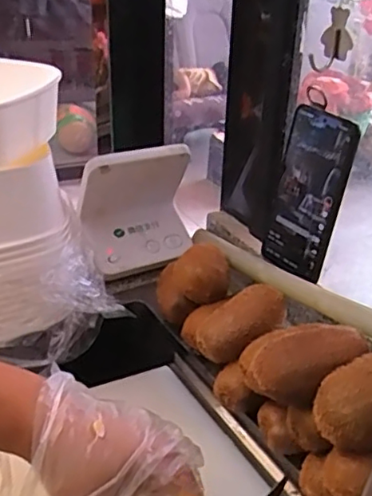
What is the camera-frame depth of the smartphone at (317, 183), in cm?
56.6
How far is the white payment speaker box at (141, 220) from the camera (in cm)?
63.3
